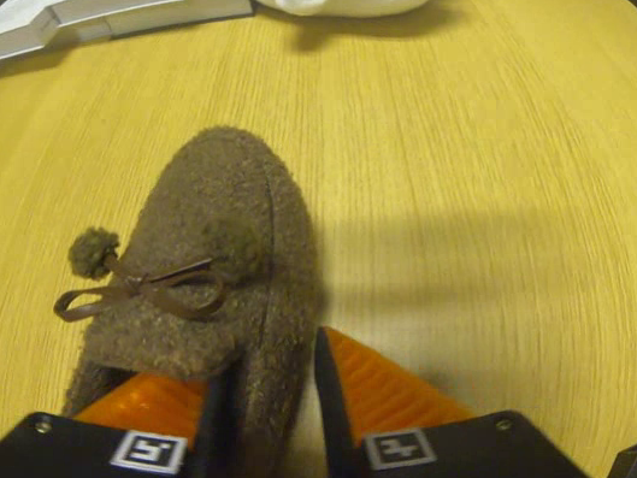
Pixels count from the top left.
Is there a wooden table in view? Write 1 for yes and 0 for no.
1
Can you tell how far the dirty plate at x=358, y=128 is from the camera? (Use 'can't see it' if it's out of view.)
can't see it
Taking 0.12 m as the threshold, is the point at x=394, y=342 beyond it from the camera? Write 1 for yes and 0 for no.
1
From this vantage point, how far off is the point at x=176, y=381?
0.111 m
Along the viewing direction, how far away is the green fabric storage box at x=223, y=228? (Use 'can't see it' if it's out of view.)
can't see it
